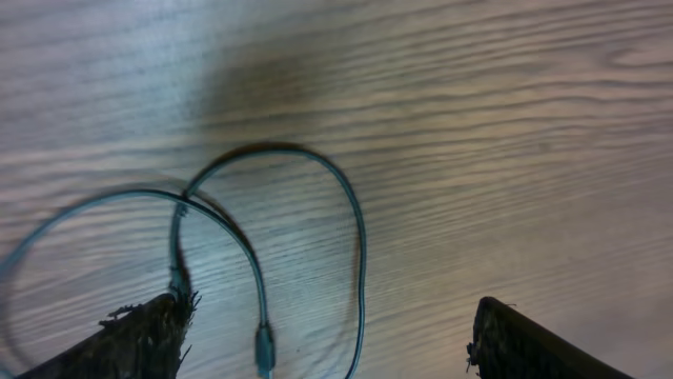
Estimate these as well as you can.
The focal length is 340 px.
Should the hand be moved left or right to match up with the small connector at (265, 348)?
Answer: Left
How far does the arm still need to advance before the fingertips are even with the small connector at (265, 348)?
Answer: 0.102 meters
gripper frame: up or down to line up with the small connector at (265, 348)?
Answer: Down
